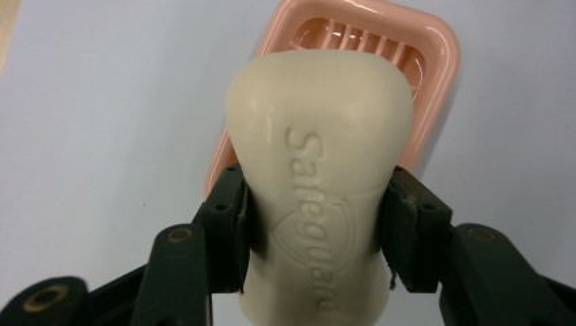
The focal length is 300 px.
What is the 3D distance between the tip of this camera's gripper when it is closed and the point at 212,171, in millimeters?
52

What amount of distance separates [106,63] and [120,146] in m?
0.059

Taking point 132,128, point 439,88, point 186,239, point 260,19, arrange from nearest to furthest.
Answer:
point 186,239, point 439,88, point 260,19, point 132,128

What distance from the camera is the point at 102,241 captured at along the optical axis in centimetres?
19.9

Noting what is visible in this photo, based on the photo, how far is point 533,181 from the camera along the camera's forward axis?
5.47 inches

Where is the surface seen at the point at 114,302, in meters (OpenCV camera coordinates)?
(-0.037, 0.030, 0.062)

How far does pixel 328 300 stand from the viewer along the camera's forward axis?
0.083 metres

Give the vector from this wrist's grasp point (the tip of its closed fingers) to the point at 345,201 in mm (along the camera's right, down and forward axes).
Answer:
(5, 2, -37)

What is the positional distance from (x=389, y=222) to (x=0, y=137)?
28.8cm

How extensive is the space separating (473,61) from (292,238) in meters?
0.134

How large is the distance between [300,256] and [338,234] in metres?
0.012

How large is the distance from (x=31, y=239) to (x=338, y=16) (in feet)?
0.846

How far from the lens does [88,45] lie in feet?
0.675

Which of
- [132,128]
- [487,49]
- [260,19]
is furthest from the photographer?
[132,128]

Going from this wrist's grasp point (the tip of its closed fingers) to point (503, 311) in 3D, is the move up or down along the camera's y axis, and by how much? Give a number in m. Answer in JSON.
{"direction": "down", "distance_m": 0.017}

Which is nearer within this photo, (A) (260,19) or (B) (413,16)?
(B) (413,16)

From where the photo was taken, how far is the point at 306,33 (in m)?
0.155

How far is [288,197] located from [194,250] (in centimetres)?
2.6

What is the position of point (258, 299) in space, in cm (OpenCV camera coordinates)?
(-0.9, 4.2, 9.0)

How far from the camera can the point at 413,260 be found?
0.072m

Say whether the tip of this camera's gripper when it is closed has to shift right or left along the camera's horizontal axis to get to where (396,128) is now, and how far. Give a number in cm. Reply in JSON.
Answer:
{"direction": "right", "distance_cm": 1.7}

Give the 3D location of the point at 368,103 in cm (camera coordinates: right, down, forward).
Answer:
(1.9, -1.4, 7.0)

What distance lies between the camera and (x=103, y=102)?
0.660ft

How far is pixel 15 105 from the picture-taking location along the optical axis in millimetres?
222

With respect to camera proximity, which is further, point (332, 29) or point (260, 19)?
point (260, 19)

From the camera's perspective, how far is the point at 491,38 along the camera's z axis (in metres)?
0.145

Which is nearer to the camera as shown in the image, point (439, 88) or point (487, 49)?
point (439, 88)
